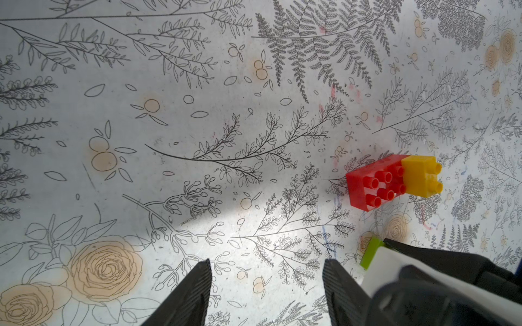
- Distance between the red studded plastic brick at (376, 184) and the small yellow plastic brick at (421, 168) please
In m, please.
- Just about 0.040 meters.
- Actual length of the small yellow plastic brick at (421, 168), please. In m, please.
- 0.034 meters.
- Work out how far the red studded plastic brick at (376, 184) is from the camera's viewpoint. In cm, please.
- Roughly 15.8 centimeters from the viewpoint.
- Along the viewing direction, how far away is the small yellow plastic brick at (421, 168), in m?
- It's 0.156 meters away.
